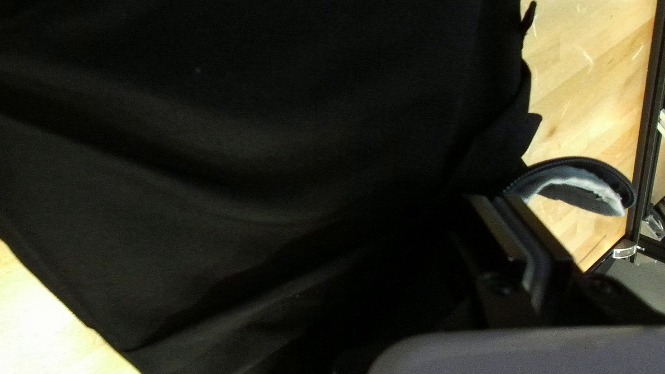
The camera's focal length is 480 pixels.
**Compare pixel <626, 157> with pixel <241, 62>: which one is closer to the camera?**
Pixel <241, 62>

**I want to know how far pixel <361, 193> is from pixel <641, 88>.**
66.1 centimetres

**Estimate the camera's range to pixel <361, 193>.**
16.6 centimetres

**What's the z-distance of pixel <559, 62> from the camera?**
52.7 centimetres

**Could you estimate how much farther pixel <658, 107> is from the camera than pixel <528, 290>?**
55.5 centimetres

